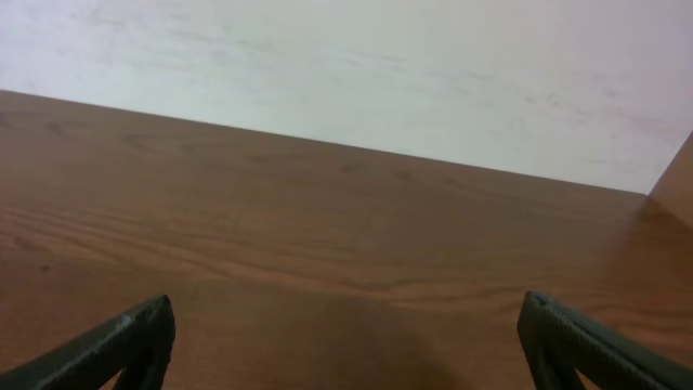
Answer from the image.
### What's the depth to the spot at pixel x=229, y=81, in centimeters? Format: JSON
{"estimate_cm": 56.0}

### Estimate, in the real 3D scene, the distance from the spot at pixel x=283, y=264 to the wall located at x=357, y=65. Give it in centimeters. Format: JSON
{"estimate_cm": 33.4}

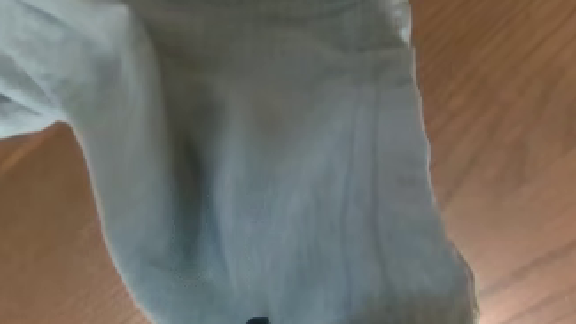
### What's the depth to the clothes located at x=231, y=100, in centimeters? Format: JSON
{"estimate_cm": 28.3}

### Estimate, in the real 3D scene, the distance from the spot at pixel x=562, y=268 to the clothes located at x=231, y=100. Give it in centimeters. Format: JSON
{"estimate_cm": 20.8}

